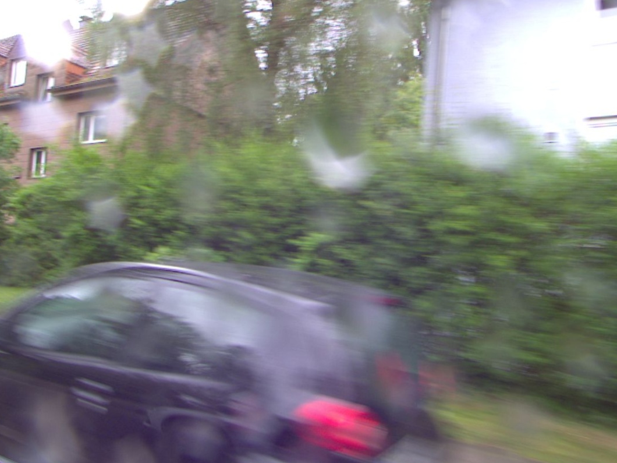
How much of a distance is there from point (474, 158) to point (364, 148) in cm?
158

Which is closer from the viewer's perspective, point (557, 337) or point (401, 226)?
point (557, 337)

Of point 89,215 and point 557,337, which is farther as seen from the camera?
point 89,215

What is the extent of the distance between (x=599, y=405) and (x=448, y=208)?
2.76m

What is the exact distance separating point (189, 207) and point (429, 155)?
375 cm

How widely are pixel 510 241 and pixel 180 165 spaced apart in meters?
6.80

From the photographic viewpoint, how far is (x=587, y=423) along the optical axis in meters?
6.35

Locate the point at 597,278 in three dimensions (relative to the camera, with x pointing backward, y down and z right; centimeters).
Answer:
(-719, 57, 358)

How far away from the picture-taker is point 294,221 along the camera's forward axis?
26.6 feet

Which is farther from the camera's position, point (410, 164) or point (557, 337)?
point (410, 164)

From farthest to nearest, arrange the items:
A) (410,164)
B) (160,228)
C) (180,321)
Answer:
(160,228) > (410,164) > (180,321)

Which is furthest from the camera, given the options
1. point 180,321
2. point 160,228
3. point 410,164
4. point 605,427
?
point 160,228

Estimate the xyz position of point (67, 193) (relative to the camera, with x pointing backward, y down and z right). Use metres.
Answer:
(-10.00, -0.63, -4.22)

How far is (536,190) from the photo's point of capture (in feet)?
21.4

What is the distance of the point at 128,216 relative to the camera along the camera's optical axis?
10105 mm

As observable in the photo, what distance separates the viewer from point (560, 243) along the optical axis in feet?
21.4

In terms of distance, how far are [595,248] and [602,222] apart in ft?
3.20

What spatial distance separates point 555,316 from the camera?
252 inches

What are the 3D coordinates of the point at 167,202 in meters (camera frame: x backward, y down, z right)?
(-9.34, -0.45, -2.29)

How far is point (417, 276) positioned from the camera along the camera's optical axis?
6981mm

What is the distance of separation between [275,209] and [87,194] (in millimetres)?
3977

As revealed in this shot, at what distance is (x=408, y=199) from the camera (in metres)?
7.19

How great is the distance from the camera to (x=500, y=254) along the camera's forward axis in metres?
6.61
